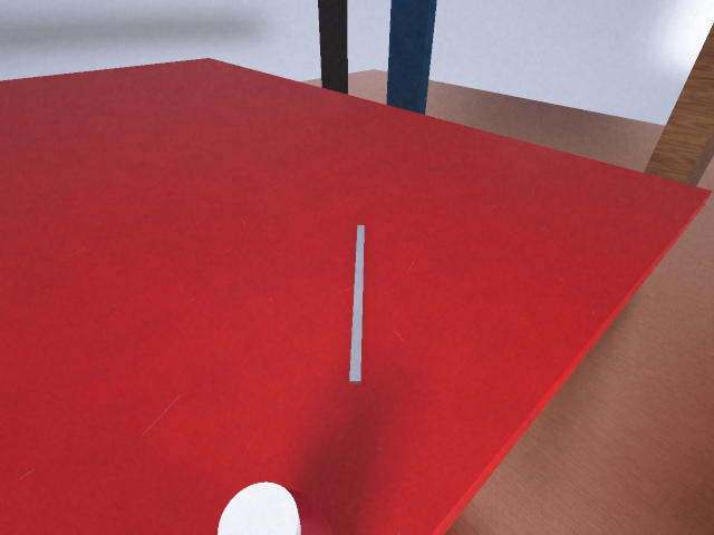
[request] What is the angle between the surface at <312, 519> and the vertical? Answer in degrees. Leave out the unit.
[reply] 34
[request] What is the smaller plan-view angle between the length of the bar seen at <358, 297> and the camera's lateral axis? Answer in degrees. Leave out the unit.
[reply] 88
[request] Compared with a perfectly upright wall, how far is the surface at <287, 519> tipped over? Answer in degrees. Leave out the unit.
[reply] 90
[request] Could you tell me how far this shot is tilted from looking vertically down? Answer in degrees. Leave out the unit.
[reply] 54
